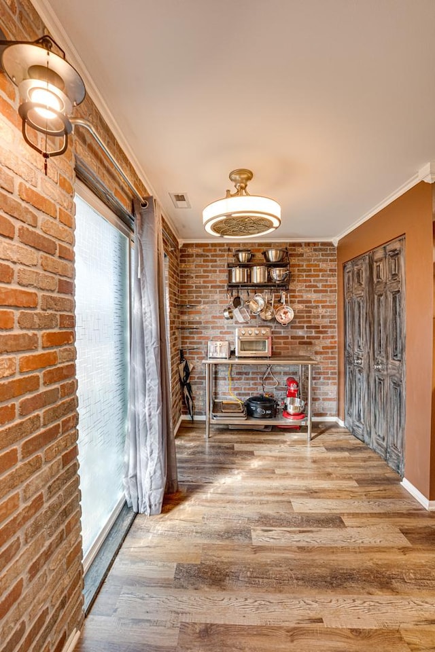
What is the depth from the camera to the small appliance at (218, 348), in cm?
360.7
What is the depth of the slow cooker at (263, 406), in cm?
347.5
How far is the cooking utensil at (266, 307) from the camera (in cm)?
382.6
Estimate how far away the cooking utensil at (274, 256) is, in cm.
368.0
